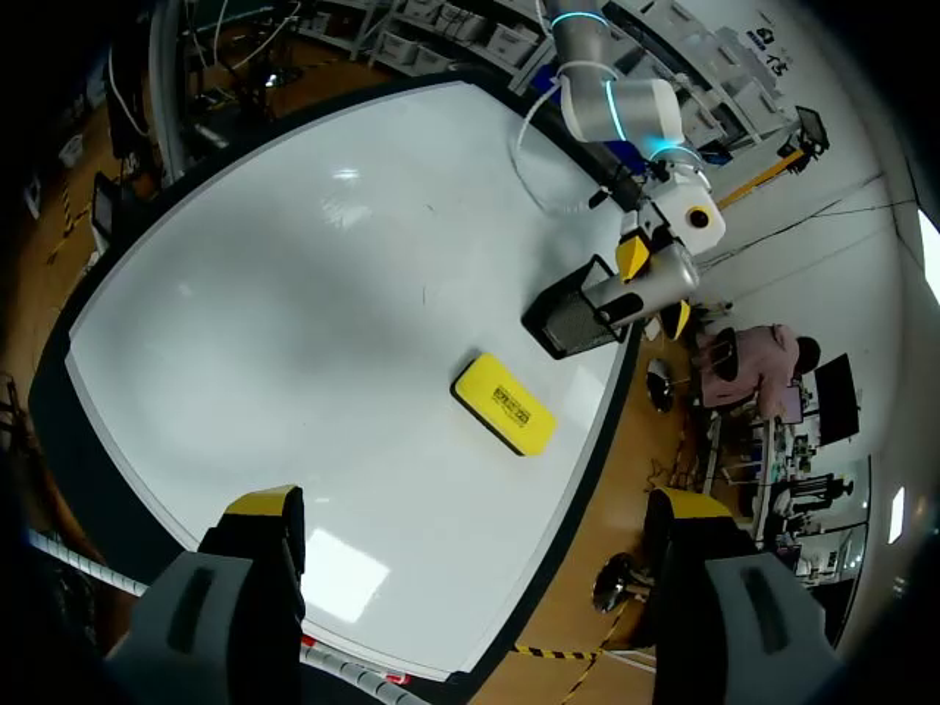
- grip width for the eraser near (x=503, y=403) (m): 0.055
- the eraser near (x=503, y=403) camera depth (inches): 11.6
